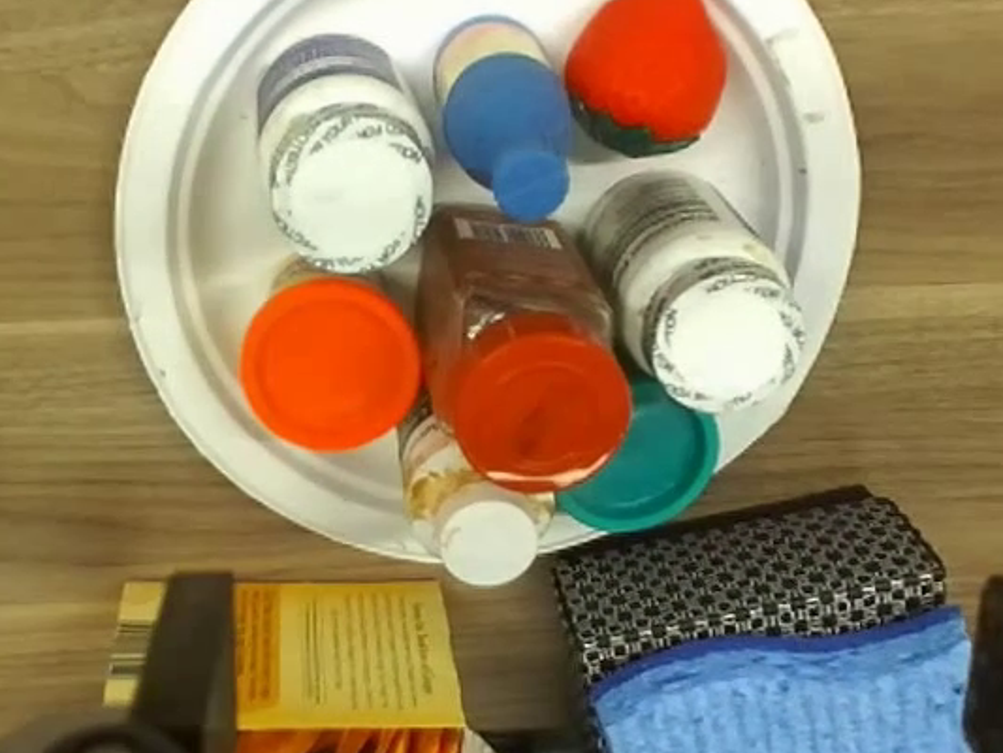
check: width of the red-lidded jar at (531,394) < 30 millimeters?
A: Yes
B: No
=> B
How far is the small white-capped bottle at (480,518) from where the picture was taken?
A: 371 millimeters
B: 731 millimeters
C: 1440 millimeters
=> A
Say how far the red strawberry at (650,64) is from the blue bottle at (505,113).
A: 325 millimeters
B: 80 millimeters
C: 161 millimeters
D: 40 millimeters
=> D
